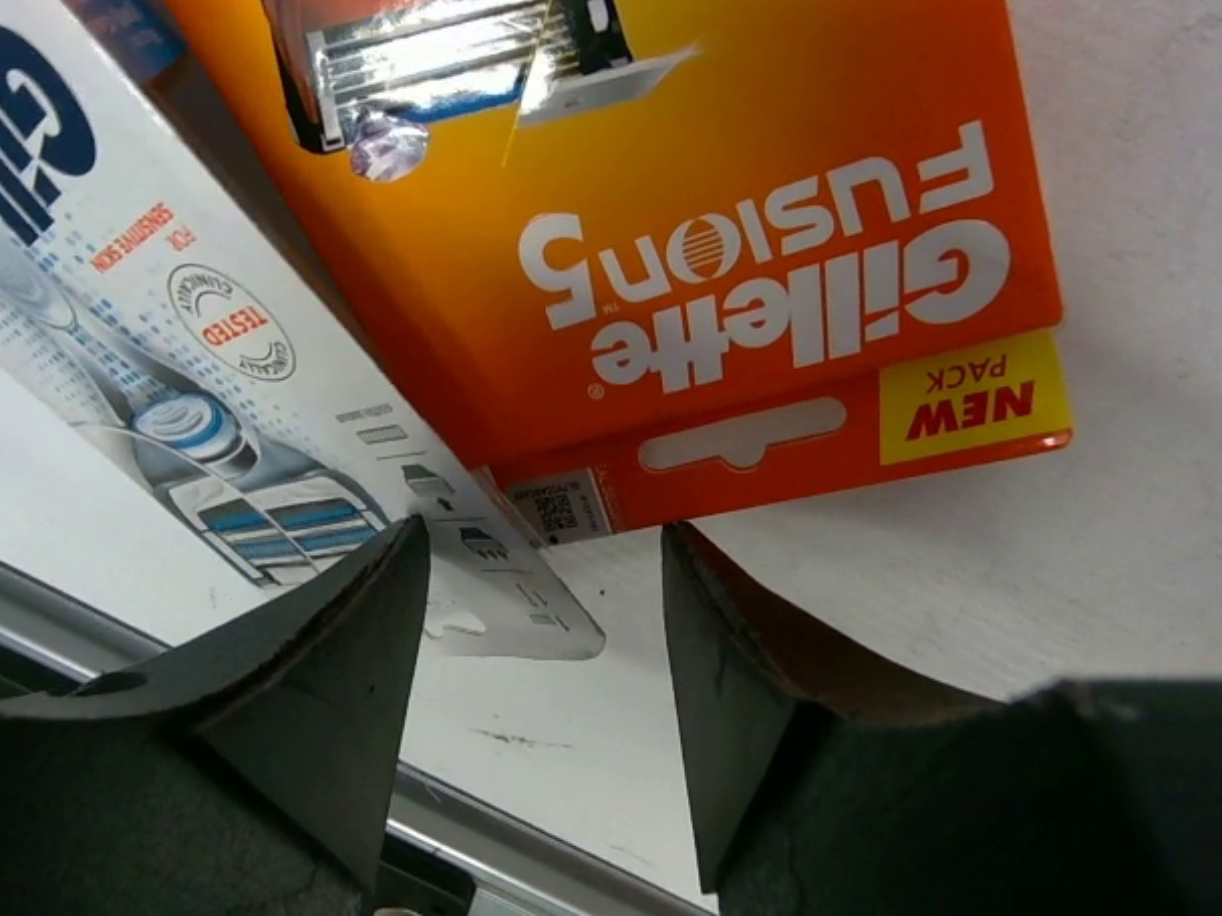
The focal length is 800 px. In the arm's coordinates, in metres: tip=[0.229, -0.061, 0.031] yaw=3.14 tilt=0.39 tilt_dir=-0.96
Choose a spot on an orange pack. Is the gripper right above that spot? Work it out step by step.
Orange pack: pixel (683, 222)
Going straight down, the gripper lands at: (547, 532)
Error right in the picture: about 0.022 m
Error up in the picture: about 0.061 m
Picture right, in the arm's axes = (cos(yaw), sin(yaw)) = (cos(3.14), sin(3.14)) = (-1.000, 0.002)
Picture up, in the arm's axes = (-sin(yaw), cos(yaw)) = (-0.002, -1.000)
Move = error right * picture right + error up * picture up = 0.022 * (-1.000, 0.002) + 0.061 * (-0.002, -1.000) = (-0.022, -0.061) m
New position = tip + move = (0.229, -0.061) + (-0.022, -0.061) = (0.207, -0.122) m
Distance to move = sqrt((-0.022)^2 + (-0.061)^2) = 0.065 m
Lined up (within 0.02 m)? 0.065 >= 0.02, so no
